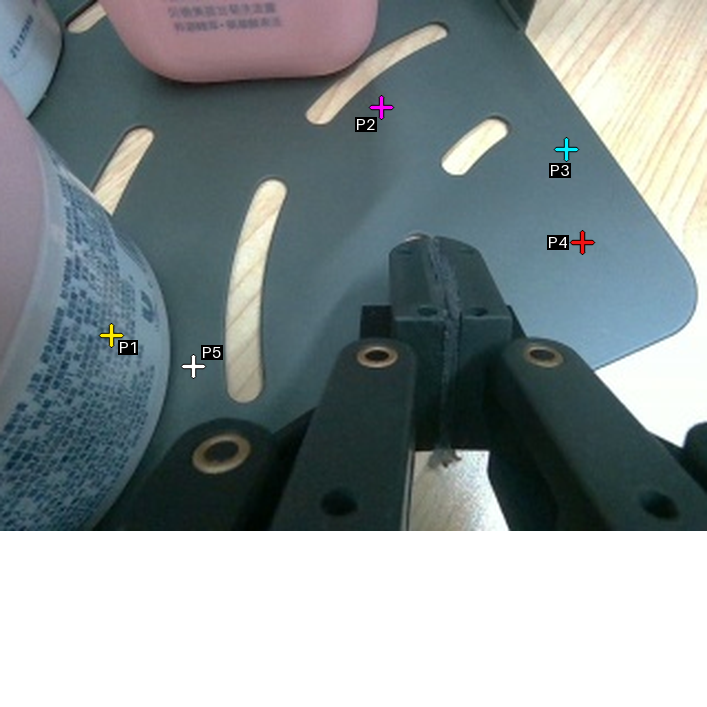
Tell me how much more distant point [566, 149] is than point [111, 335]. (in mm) 53 mm
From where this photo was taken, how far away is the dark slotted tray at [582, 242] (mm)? 119 mm
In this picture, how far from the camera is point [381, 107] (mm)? 137 mm
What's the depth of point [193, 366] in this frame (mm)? 107 mm
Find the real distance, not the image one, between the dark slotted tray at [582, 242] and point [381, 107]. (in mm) 67 mm
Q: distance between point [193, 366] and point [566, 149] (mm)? 112 mm
